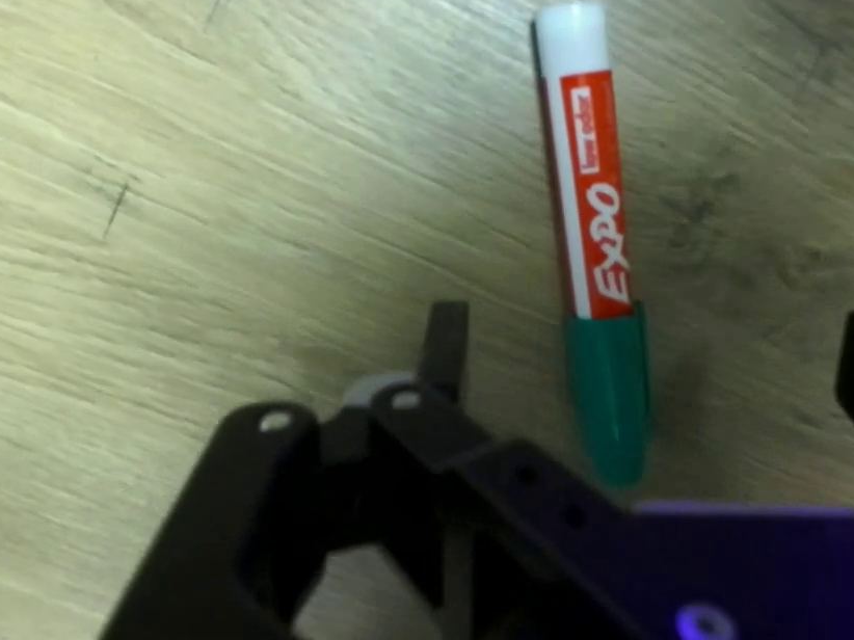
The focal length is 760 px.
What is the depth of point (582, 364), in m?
0.21
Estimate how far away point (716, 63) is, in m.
0.21
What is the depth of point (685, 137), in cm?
21.1
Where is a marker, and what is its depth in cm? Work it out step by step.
Location: (605, 321)
Edges: (572, 4), (620, 485)
Span in the image = sqrt((620 - 572)^2 + (485 - 4)^2) = 483 px
Actual span ≈ 13.4 cm
Distance from the camera = focal length * actual span / span in the image = 760 * 13.4 / 483 = 21.1 cm
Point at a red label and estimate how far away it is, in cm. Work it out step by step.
Location: (587, 87)
Edges: (585, 74), (614, 316)
Span in the image = sqrt((614 - 585)^2 + (316 - 74)^2) = 244 px
Actual span ≈ 6.5 cm
Distance from the camera = focal length * actual span / span in the image = 760 * 6.5 / 244 = 20.2 cm
